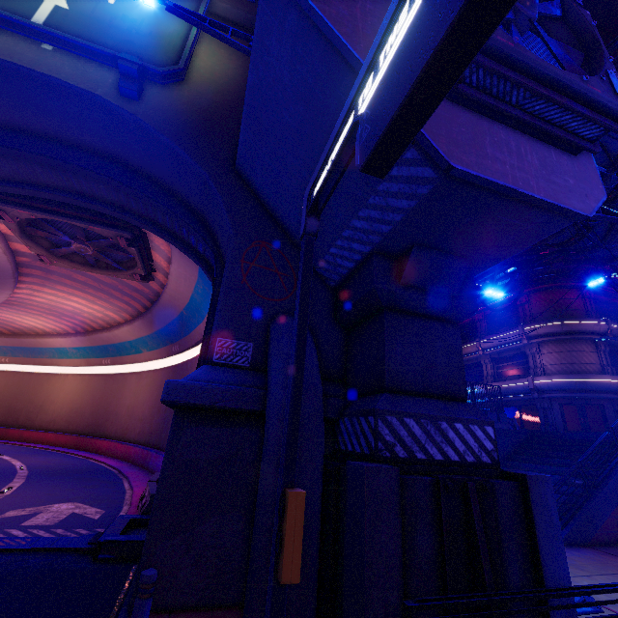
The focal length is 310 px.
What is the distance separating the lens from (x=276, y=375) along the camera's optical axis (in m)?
6.75

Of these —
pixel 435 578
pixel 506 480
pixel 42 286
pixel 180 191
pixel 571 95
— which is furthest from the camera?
pixel 42 286

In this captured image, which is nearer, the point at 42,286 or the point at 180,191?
the point at 180,191

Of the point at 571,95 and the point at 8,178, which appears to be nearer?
the point at 571,95

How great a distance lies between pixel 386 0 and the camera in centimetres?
596

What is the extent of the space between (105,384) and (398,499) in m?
36.7

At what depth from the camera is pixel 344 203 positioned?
7043 mm

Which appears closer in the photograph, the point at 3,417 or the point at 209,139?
the point at 209,139

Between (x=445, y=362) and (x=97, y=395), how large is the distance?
3744 cm

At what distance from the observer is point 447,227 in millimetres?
6305

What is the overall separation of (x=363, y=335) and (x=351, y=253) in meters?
2.11

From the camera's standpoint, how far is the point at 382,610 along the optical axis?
4.32m

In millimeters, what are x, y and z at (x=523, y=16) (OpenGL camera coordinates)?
(3930, 5343, -5652)

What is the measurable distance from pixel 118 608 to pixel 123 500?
9.36 m

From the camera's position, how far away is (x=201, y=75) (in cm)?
1056

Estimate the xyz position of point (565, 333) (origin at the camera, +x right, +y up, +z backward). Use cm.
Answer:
(2134, -205, -2572)

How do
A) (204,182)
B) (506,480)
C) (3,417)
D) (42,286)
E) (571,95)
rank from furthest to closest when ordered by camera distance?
(3,417) > (42,286) > (204,182) > (506,480) > (571,95)

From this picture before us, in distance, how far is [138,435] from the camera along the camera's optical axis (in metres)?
26.2

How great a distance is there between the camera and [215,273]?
11.1m

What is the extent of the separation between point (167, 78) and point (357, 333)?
9562 mm

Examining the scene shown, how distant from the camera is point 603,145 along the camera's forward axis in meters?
9.52

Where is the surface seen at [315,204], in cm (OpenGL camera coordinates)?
(10, 173, -511)

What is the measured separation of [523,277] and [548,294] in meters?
3.16
